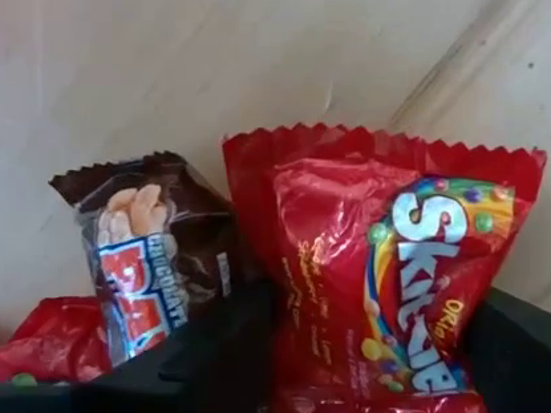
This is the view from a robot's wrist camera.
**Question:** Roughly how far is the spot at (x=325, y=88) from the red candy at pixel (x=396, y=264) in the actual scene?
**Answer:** The actual distance between the spot at (x=325, y=88) and the red candy at pixel (x=396, y=264) is close to 4.4 centimeters.

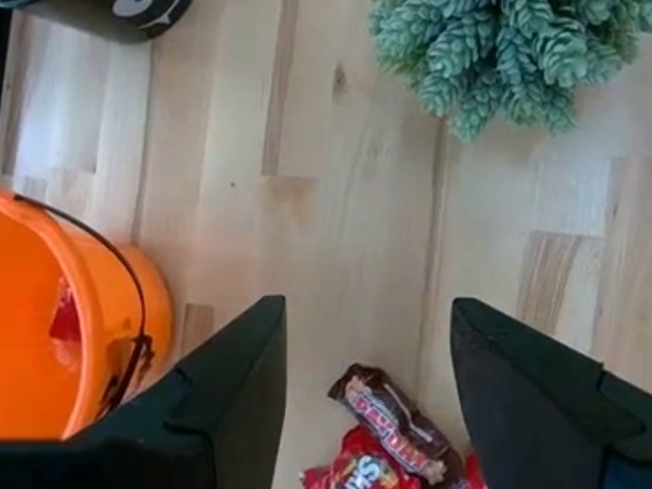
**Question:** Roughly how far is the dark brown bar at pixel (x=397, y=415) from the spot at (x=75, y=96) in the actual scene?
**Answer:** The actual distance between the dark brown bar at pixel (x=397, y=415) and the spot at (x=75, y=96) is close to 33.1 centimeters.

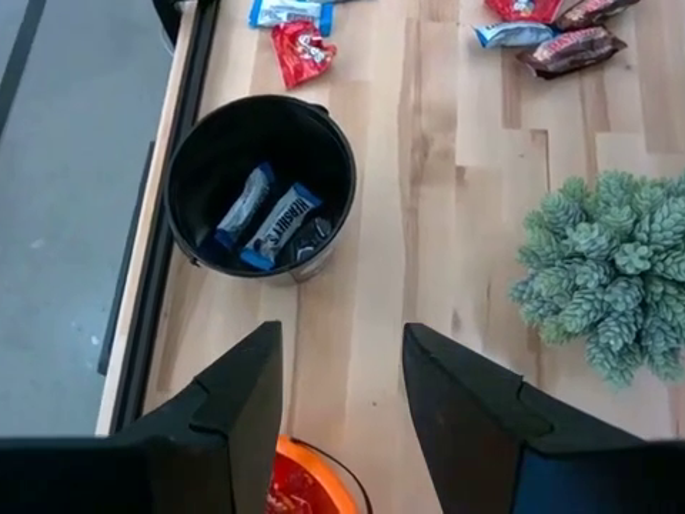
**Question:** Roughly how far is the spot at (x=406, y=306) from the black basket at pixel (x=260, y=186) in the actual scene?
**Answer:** The actual distance between the spot at (x=406, y=306) and the black basket at pixel (x=260, y=186) is close to 17.6 centimeters.

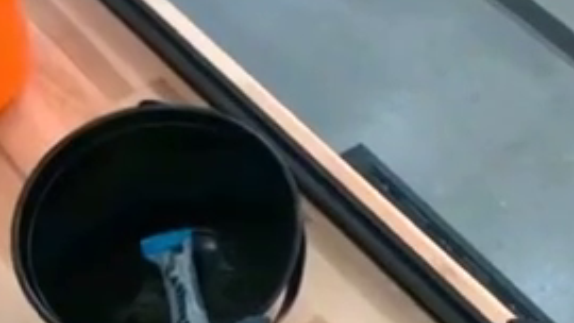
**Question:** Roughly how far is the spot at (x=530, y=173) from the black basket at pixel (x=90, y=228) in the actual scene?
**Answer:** The actual distance between the spot at (x=530, y=173) and the black basket at pixel (x=90, y=228) is close to 126.3 centimeters.

